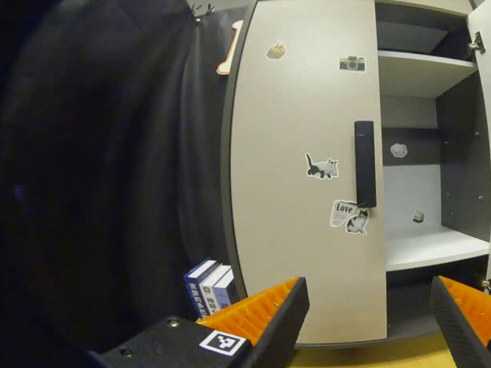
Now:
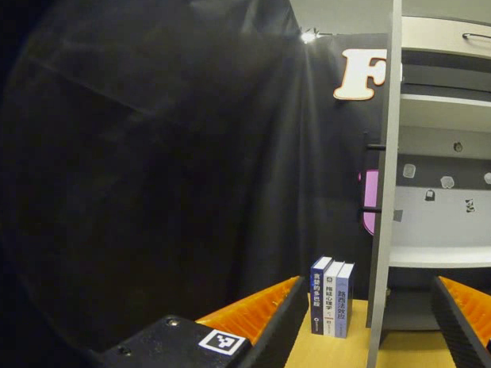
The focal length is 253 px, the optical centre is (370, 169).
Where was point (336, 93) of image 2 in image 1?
[219, 68]
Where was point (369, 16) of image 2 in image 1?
out of view
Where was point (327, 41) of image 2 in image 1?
[219, 16]
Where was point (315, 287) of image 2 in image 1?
[196, 299]
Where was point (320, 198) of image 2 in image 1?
[206, 191]
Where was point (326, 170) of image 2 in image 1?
[209, 157]
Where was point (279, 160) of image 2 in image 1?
[156, 150]
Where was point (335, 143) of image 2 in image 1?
[217, 124]
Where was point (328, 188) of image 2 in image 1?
[213, 178]
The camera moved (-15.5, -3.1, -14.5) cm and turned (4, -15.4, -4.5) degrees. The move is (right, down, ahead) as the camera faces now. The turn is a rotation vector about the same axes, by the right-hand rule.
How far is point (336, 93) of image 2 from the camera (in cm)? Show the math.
Match in image 1: (219, 68)
Lens distortion: too large to triangulate
Estimated depth ≈ 103.6 cm
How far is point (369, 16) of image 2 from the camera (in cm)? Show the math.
Match in image 1: out of view, so can't triangulate
Estimated depth ≈ 191.8 cm
